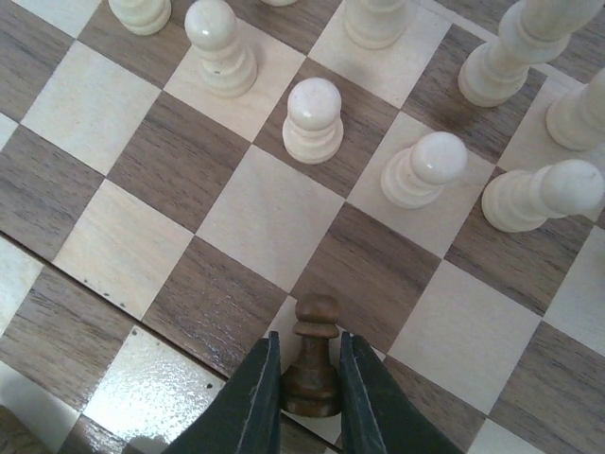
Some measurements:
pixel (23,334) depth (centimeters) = 10.2
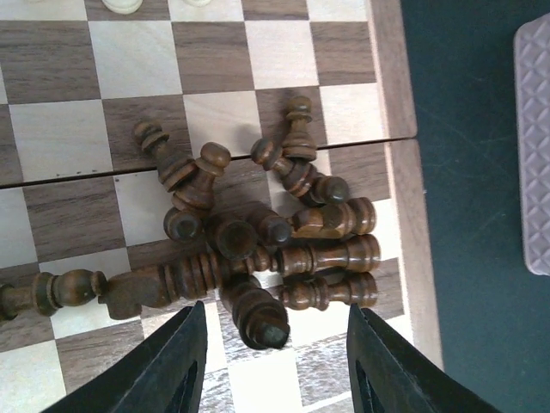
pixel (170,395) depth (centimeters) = 6.7
